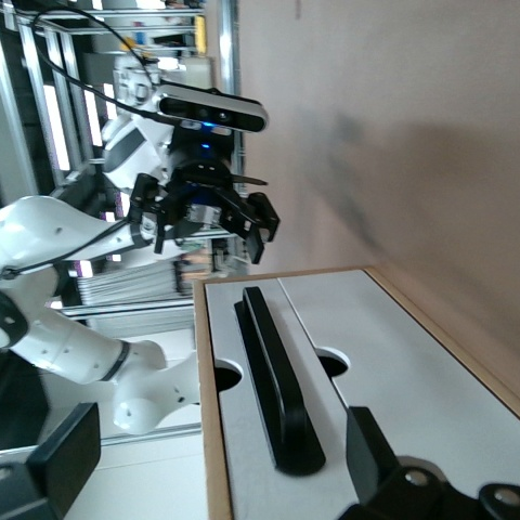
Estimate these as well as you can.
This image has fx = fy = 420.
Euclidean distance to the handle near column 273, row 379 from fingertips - 0.09 m
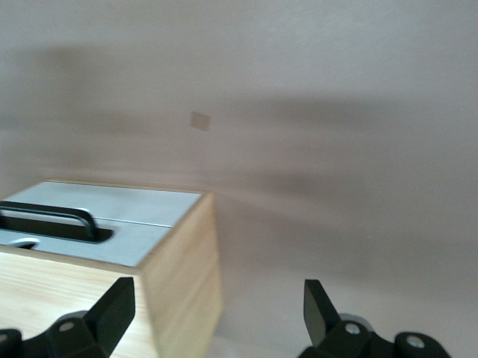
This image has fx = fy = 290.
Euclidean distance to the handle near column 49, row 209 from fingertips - 0.31 m
